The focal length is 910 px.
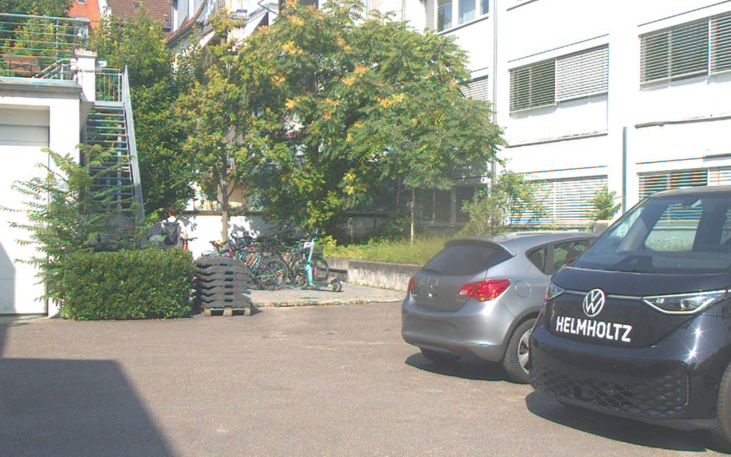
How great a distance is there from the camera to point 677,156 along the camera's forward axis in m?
20.4

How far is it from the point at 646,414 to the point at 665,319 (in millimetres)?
647

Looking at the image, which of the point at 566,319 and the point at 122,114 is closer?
the point at 566,319

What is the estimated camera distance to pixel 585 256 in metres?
7.70

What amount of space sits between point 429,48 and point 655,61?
20.7 feet

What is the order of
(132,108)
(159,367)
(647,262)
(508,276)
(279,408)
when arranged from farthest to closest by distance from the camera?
(132,108) > (159,367) > (508,276) > (279,408) > (647,262)

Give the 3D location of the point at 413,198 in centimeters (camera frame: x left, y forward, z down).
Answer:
(-147, 2788, -87)

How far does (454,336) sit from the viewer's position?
9.25m

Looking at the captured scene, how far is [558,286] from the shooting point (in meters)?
7.70

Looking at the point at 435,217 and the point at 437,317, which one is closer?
the point at 437,317

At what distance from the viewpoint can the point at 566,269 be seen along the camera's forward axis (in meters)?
7.72

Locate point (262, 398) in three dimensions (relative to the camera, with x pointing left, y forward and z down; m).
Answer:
(0.91, 8.05, 1.43)

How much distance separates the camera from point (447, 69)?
25514 millimetres

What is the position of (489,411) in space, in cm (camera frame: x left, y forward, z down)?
(-106, 776, 148)

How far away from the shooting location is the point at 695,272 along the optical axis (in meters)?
6.61

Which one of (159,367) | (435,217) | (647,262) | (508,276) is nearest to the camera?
(647,262)

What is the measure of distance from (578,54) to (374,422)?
59.3 feet

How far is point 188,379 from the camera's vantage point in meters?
8.97

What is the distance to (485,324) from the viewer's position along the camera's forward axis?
352 inches

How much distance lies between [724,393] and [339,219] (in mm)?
20873

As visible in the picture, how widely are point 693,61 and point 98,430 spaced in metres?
19.5

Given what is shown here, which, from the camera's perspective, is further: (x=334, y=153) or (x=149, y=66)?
(x=149, y=66)

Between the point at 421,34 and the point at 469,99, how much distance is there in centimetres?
284
